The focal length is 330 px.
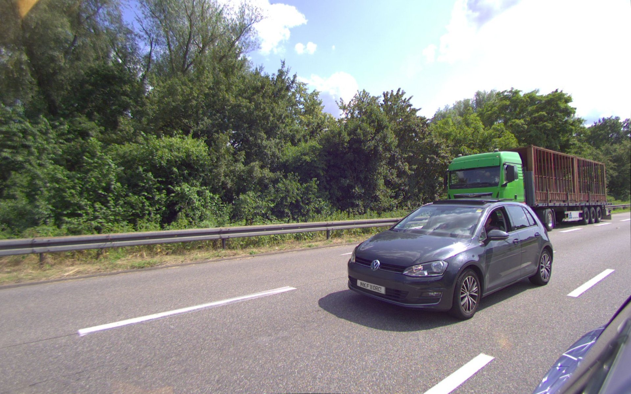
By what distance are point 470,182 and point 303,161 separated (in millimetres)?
7649

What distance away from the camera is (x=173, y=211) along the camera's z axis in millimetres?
12308

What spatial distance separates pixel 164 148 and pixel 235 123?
16.2 ft

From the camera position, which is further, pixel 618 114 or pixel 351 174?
pixel 618 114

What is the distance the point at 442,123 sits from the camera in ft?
101

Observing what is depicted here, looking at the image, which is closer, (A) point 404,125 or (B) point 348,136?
(B) point 348,136

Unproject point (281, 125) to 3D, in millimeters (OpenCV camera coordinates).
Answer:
(-1917, -4119, 20730)

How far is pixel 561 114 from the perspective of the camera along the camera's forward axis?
1379 inches

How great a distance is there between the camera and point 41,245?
681 centimetres

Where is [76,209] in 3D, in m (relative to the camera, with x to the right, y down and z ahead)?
(-7.29, 0.48, 10.11)

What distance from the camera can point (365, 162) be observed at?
704 inches

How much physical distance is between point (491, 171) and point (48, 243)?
16.1 meters

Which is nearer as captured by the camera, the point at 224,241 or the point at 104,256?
the point at 104,256

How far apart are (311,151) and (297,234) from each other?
5918 mm

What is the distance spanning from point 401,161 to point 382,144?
4789 millimetres

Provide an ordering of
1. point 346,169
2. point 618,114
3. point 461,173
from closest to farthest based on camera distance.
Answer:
1. point 461,173
2. point 346,169
3. point 618,114

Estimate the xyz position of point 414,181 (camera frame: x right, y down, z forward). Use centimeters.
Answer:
(670, -72, 2120)

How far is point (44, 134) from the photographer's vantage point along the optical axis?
17682 mm

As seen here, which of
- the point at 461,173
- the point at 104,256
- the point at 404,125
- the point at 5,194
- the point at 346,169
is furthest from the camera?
the point at 404,125

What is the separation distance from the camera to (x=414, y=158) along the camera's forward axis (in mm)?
21631

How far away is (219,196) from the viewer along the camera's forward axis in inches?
570

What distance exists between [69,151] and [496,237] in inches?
763

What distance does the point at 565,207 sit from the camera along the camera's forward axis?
18.1m
